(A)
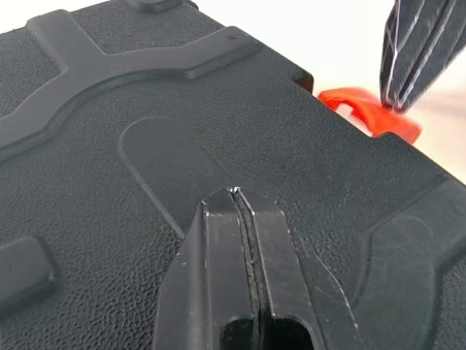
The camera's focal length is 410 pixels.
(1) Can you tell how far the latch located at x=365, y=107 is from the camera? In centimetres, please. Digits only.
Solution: 15.4
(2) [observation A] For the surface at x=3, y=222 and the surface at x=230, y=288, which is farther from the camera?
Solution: surface at x=3, y=222
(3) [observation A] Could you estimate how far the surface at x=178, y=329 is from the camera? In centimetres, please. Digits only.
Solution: 5.6
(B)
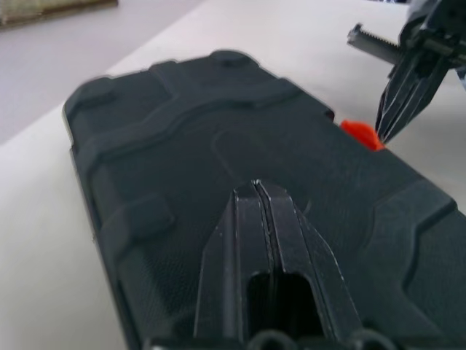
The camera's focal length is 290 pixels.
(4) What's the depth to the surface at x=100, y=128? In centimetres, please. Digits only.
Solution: 15.7
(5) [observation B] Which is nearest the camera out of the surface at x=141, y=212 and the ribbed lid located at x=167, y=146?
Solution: surface at x=141, y=212
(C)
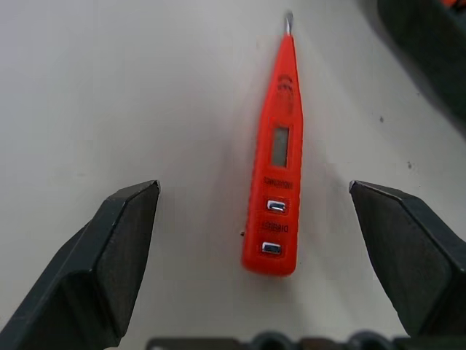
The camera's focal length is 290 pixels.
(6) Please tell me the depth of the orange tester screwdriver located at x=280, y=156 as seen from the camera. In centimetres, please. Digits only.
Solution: 10.2
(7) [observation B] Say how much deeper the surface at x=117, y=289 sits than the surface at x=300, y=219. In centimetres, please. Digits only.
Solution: 3.9
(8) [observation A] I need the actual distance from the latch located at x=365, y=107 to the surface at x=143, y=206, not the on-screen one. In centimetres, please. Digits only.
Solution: 9.0
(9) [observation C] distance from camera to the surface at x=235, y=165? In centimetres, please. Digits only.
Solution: 10.7
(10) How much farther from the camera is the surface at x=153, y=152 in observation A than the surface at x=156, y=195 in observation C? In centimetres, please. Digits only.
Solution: 2.9
